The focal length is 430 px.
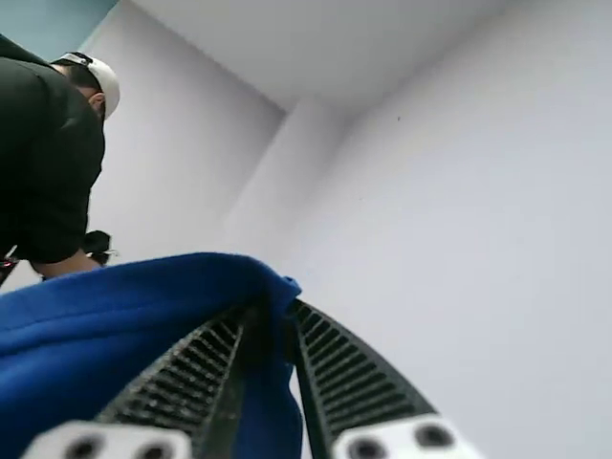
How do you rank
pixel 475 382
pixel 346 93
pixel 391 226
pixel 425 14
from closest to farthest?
pixel 475 382 → pixel 391 226 → pixel 425 14 → pixel 346 93

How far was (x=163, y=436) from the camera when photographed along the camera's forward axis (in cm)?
7.2

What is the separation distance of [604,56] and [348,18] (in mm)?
810

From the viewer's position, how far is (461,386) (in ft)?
1.79

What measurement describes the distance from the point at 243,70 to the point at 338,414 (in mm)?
1790

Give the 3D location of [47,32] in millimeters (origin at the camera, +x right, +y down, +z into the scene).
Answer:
(-933, -706, 1602)

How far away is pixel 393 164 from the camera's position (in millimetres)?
1100

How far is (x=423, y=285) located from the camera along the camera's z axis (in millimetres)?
728

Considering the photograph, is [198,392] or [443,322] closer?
[198,392]

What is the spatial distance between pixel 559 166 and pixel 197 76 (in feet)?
5.03

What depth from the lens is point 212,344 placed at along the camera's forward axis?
0.11 meters

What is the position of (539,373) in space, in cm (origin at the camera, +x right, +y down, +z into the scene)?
(25.5, 15.9, 46.5)

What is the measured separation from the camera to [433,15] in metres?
1.17

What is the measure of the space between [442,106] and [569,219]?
561 mm

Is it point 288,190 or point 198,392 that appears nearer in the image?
point 198,392

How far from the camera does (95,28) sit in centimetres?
165.0

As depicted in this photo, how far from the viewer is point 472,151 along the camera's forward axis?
0.82 m

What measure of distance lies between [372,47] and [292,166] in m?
0.53

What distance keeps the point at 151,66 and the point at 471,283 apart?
5.178 feet

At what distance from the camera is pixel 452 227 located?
29.37 inches

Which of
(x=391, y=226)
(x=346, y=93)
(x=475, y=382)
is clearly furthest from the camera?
(x=346, y=93)

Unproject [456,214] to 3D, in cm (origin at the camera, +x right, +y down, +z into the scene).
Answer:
(27.0, -1.7, 75.4)

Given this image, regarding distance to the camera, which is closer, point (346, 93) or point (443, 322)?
point (443, 322)
